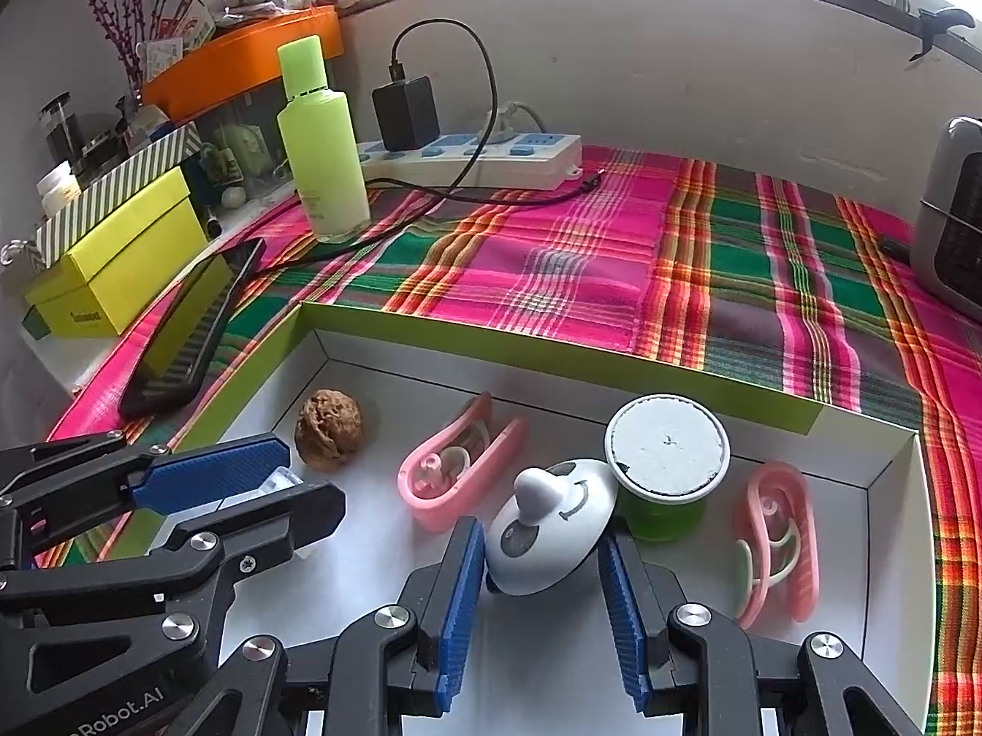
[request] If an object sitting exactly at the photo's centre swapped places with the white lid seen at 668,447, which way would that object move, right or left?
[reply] right
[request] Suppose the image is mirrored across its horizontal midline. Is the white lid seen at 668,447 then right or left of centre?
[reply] right
